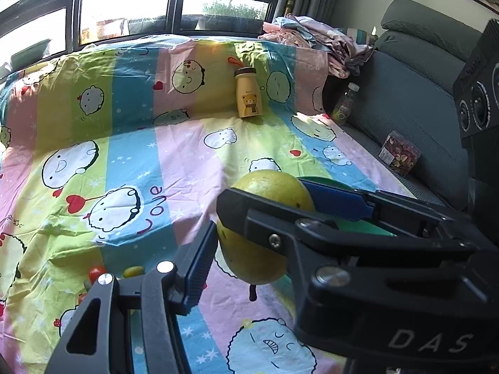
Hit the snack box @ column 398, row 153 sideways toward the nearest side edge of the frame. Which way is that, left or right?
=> right
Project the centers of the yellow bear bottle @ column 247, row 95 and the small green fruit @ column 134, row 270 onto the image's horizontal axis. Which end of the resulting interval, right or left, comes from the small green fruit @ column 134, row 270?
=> left
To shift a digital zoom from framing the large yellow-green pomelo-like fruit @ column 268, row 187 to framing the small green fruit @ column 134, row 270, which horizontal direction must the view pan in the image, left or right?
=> left
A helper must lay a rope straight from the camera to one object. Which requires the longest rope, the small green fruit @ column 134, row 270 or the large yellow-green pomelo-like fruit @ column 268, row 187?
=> the small green fruit
